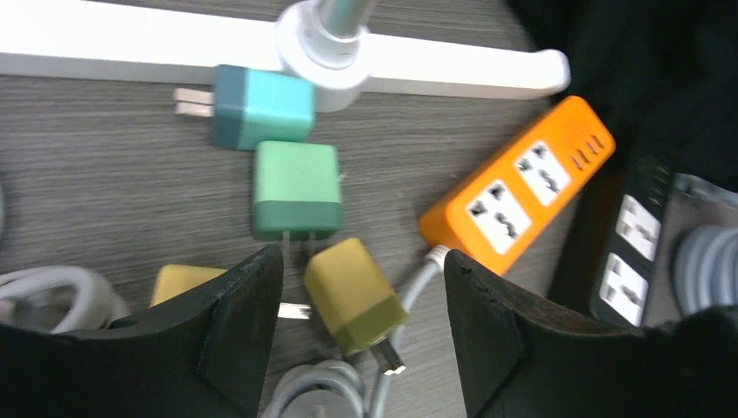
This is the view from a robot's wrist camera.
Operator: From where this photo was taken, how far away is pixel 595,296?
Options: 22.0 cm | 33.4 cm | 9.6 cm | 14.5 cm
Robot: 22.0 cm
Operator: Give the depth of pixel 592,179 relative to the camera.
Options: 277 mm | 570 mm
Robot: 277 mm
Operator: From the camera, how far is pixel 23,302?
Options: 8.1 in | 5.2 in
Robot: 5.2 in
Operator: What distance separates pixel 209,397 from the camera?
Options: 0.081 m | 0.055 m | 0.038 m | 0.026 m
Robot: 0.081 m
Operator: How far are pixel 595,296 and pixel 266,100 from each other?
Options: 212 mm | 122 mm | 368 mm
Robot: 212 mm
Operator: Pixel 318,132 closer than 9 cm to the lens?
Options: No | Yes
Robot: No
